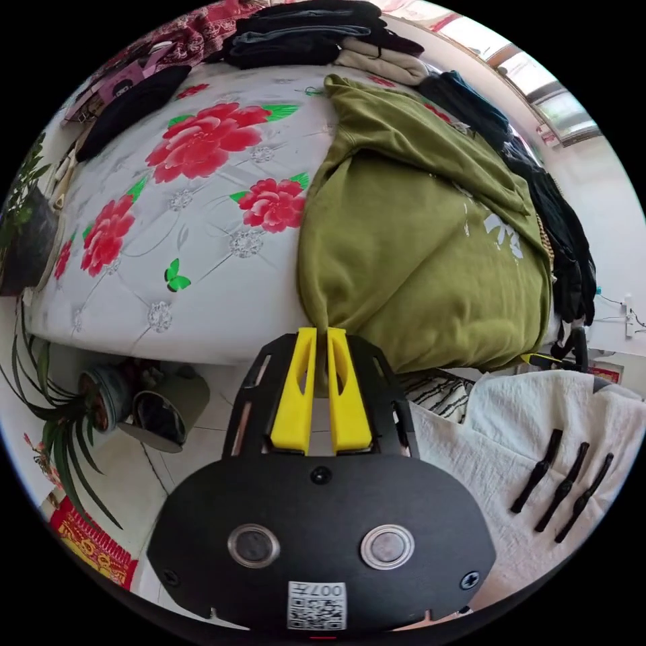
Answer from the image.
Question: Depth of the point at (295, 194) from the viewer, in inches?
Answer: 7 in

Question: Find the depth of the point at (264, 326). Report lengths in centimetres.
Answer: 17 cm

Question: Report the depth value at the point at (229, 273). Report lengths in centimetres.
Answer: 16 cm

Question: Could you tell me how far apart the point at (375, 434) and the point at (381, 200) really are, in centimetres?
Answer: 23 cm

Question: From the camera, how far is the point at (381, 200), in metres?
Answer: 0.19 m

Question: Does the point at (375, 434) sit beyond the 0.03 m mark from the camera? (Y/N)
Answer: Y

